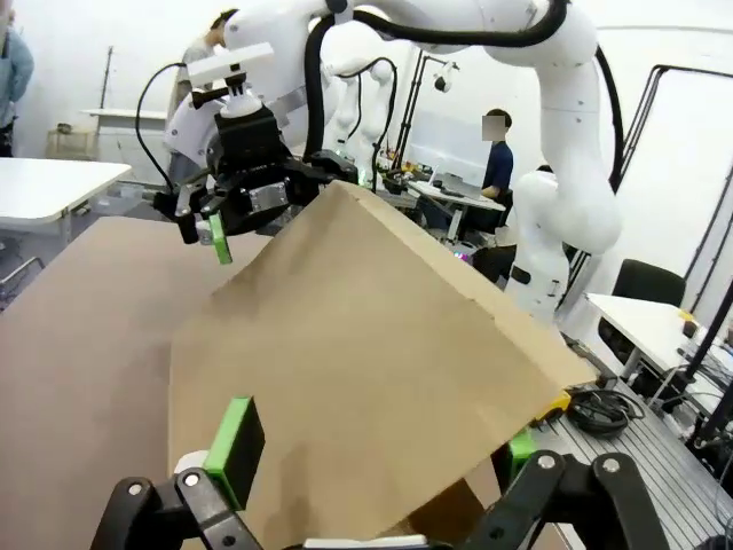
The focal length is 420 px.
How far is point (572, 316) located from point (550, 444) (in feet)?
7.34

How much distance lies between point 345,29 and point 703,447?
3836 mm

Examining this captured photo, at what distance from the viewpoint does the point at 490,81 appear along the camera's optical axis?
3287 millimetres

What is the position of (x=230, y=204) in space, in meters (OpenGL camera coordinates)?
(-0.113, 0.063, -0.326)

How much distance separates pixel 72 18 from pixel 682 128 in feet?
16.48

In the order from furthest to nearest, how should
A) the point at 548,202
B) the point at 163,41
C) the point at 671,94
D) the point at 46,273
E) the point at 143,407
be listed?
the point at 163,41
the point at 671,94
the point at 548,202
the point at 46,273
the point at 143,407

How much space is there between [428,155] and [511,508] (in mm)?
2584

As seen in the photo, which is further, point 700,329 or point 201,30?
point 201,30

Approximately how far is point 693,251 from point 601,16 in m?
2.10

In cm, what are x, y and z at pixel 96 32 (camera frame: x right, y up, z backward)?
(-248.9, 227.6, -271.9)

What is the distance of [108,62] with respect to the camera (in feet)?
9.22

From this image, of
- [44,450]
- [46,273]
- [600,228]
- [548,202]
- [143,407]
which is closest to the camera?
[44,450]

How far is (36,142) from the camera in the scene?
2.99 m

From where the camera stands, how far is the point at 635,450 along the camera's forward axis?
637mm

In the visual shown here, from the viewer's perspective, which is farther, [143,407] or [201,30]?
[201,30]

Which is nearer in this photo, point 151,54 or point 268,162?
point 268,162

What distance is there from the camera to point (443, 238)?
8.346ft

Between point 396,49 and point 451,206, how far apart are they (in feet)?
6.33

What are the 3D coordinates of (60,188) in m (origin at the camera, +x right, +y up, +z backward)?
(-0.744, 0.223, -0.789)

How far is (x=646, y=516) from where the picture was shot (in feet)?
0.22

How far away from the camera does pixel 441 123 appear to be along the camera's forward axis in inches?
93.73

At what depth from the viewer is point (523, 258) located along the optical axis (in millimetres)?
747

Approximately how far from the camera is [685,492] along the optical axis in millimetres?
533
